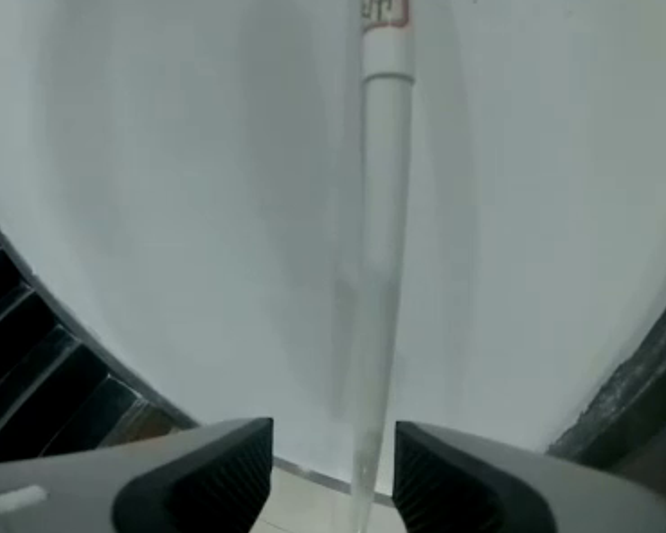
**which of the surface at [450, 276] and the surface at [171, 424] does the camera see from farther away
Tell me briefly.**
Looks like the surface at [171, 424].

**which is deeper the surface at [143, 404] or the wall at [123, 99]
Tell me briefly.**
The surface at [143, 404] is farther.

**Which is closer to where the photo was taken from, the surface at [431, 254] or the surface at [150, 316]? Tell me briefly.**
The surface at [431, 254].

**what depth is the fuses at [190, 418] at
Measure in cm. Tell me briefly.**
No fuses in view, so I can't say.

